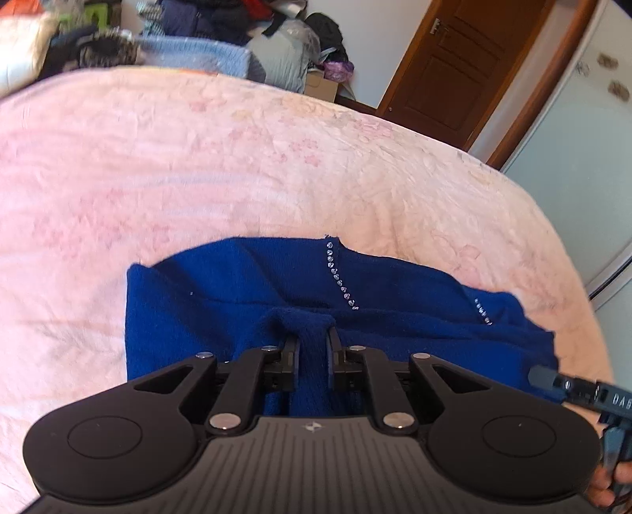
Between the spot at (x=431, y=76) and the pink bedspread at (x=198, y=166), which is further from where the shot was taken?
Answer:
My answer is the spot at (x=431, y=76).
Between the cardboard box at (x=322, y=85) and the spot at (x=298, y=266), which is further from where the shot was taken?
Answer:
My answer is the cardboard box at (x=322, y=85).
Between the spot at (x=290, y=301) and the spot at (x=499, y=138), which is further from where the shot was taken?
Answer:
My answer is the spot at (x=499, y=138).
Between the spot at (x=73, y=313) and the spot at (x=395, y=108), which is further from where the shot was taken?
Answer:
My answer is the spot at (x=395, y=108).
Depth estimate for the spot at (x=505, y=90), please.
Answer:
I'd estimate 5.6 feet.
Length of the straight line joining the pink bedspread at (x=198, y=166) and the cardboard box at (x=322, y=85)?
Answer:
It comes to 5.5 feet.
